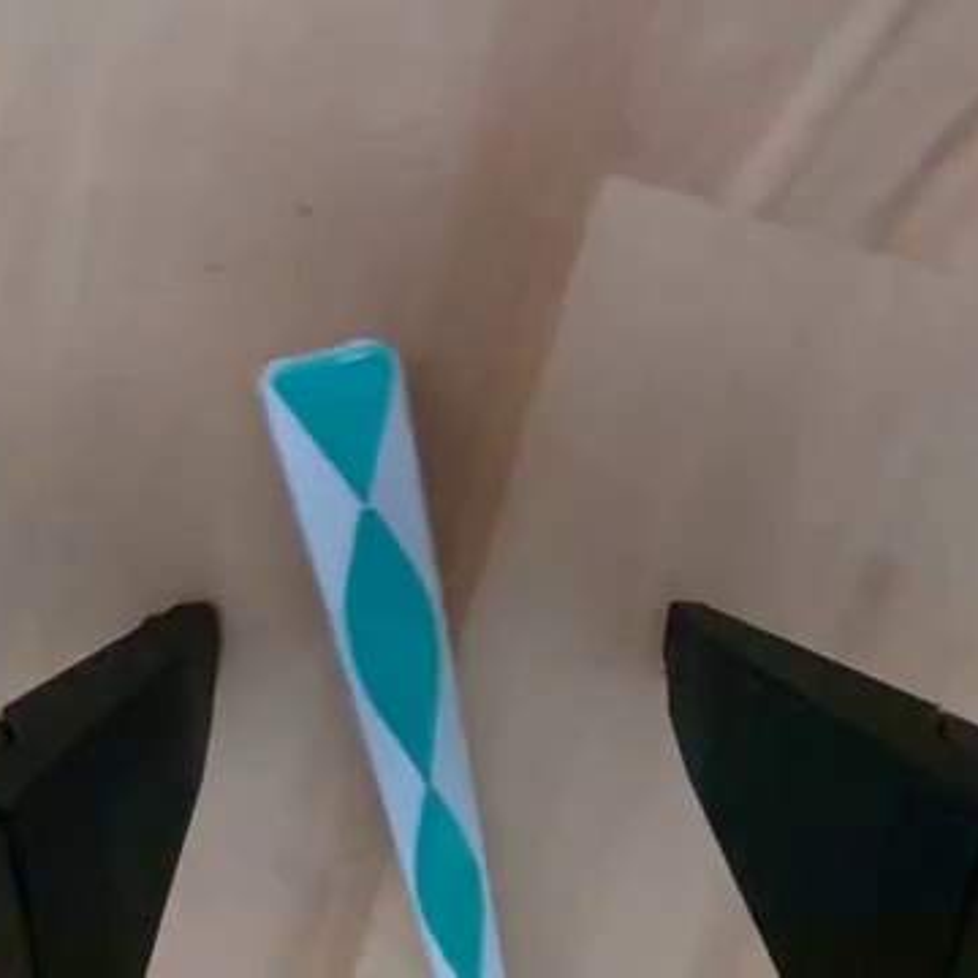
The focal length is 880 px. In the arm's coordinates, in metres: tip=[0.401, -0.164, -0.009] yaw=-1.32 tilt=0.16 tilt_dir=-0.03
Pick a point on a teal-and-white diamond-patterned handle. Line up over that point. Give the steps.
Teal-and-white diamond-patterned handle: at (335, 389)
Going straight down, the gripper lands at: (444, 650)
Offset right in the picture ≈ -0.013 m
Offset up in the picture ≈ 0.033 m
Picture right, in the arm's axes = (cos(yaw), sin(yaw)) = (cos(-1.32), sin(-1.32)) = (0.248, -0.969)
Picture up, in the arm's axes = (-sin(yaw), cos(yaw)) = (0.969, 0.248)
Move = offset right · picture right + offset up · picture up = -0.013 · (0.248, -0.969) + 0.033 · (0.969, 0.248) = (0.029, 0.021) m
Goal = tip + move = (0.401, -0.164) + (0.029, 0.021) = (0.430, -0.143) m
Length of the move = √(0.029² + 0.021²) = 0.036 m
Lined up before the move (within 0.02 m)? 0.036 ≥ 0.02, so no
